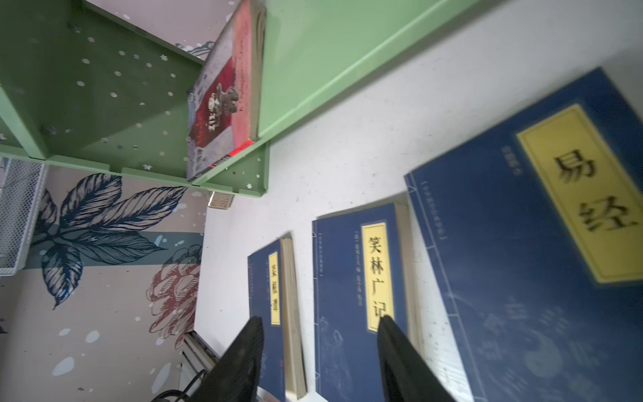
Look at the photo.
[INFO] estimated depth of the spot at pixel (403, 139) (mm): 232
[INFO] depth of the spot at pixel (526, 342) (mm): 139
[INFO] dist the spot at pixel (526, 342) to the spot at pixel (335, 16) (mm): 221
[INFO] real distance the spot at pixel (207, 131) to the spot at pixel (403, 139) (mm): 233
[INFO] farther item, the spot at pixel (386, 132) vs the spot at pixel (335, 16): spot at pixel (386, 132)
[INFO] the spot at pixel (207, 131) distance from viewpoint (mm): 282
